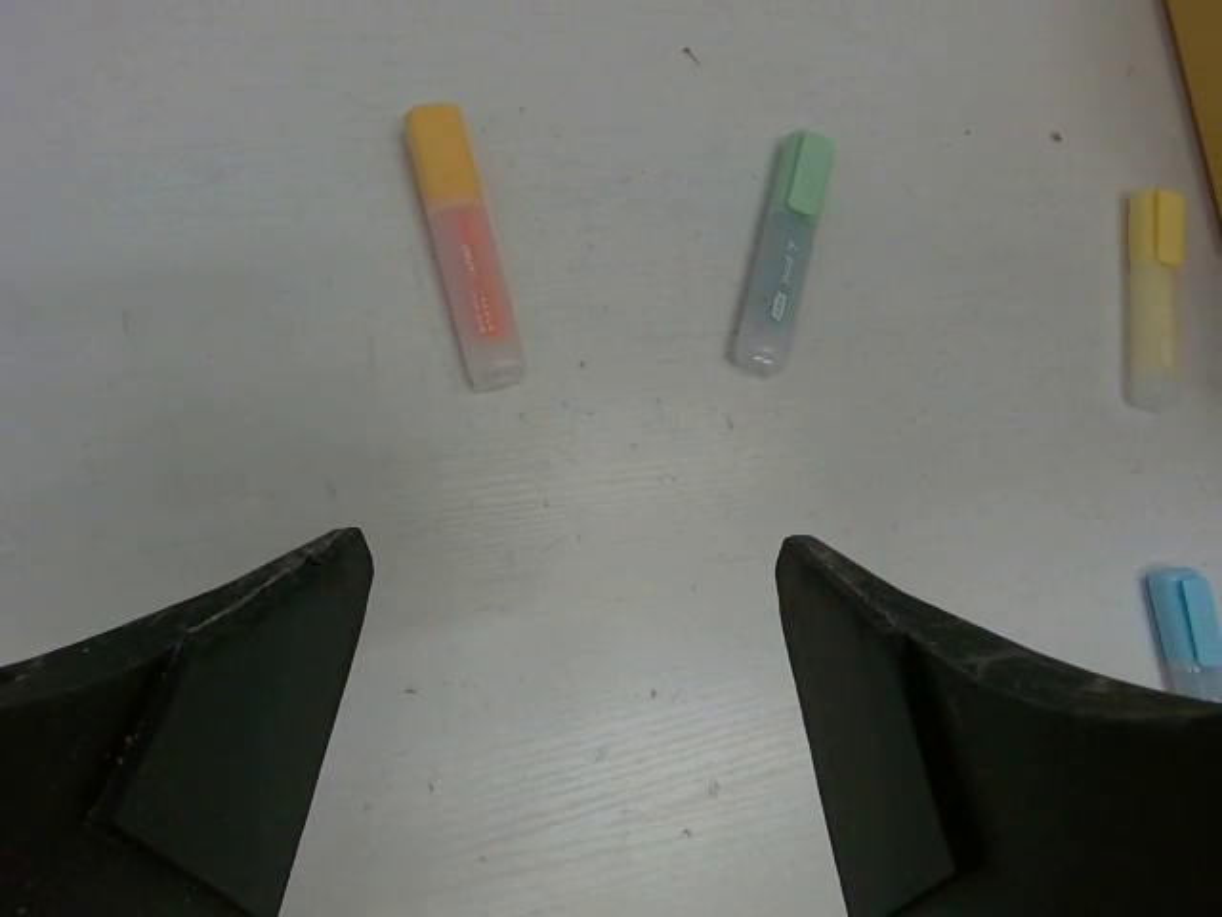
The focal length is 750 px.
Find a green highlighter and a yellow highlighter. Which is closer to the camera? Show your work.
Green highlighter: at (804, 163), depth ≈ 33.6 cm
Yellow highlighter: at (1156, 211), depth ≈ 38.3 cm
Compare the depths: 33.6 < 38.3
Closer: green highlighter
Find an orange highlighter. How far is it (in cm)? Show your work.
Pixel: (440, 144)
Endpoints: (428, 106), (501, 387)
Size in pixels = √((501 − 428)² + (387 − 106)²) = 290 px
Actual size ≈ 11.7 cm
Depth = focal length × actual size ÷ size in pixels = 750 × 11.7 ÷ 290 = 30.3 cm
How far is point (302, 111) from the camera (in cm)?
30.6
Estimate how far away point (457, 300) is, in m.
0.296
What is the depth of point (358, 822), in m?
0.268
